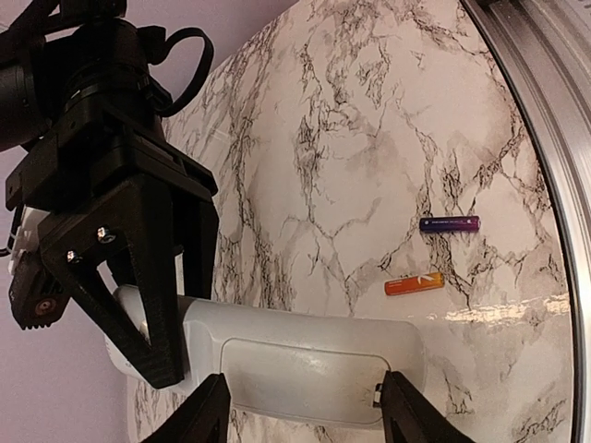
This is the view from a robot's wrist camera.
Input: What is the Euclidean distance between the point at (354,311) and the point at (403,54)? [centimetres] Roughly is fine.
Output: approximately 25 centimetres
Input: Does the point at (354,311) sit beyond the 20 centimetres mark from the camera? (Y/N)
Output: Y
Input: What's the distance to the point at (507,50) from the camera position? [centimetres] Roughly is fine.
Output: approximately 19 centimetres
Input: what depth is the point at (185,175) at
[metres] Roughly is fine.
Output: approximately 0.13 metres
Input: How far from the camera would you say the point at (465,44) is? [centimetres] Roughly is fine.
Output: approximately 22 centimetres
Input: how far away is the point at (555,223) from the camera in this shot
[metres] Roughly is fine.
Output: approximately 0.15 metres
